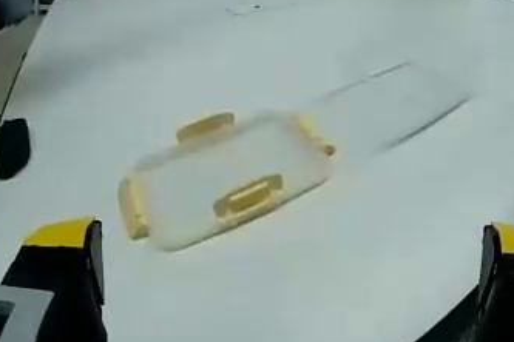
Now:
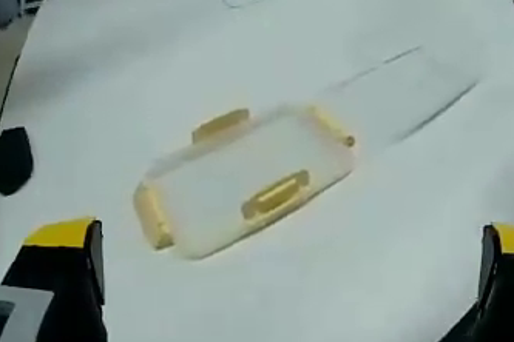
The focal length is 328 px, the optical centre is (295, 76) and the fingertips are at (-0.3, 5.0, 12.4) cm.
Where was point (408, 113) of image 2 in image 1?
[395, 125]
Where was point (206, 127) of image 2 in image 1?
[190, 128]
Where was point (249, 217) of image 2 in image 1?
[221, 215]
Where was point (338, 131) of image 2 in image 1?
[319, 140]
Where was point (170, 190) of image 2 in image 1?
[150, 185]
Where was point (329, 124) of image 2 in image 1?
[310, 132]
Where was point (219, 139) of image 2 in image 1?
[202, 141]
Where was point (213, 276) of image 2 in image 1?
[188, 269]
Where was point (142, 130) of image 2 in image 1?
[136, 128]
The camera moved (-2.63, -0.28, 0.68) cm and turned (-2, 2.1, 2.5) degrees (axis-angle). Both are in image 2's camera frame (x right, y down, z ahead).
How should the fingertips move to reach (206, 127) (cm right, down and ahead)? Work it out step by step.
In image 1: (190, 128)
Lens distortion: small
Corrected for the turn = (190, 128) rotated by (2, -2.1, -2.5) degrees = (179, 122)
Shift in x = 179 - 206 = -27 px
Pixels from centre = 179 - 295 = -116 px
Depth = (focal length * move right - pixels from centre * move ahead) / shift = (328 * (-2.63) - (-116) * 0.68) / (-27) = (-862.64 - (-78.88)) / (-27) = -783.76 / (-27) = 29.0 cm
Right of the camera ≈ -8.2 cm
Down from the camera ≈ 4.7 cm
From the fingertips = (right, down, depth) - fingertips = (-8.2, 4.7, 29.0) - (-0.3, 5.0, 12.4) = (-7.9, -0.3, 16.6) cm
Is that point where the fingertips would close? no
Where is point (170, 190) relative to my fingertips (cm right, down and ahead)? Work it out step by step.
In image 1: (150, 185)
Lens distortion: too large to triangulate
Depth by eye ≈ 26.3 cm
Right of the camera ≈ -11.1 cm
Down from the camera ≈ 10.2 cm
From the fingertips = (right, down, depth) - fingertips = (-11.1, 10.2, 26.3) - (-0.3, 5.0, 12.4) = (-10.8, 5.2, 13.9) cm
Is that point where the fingertips would close? no
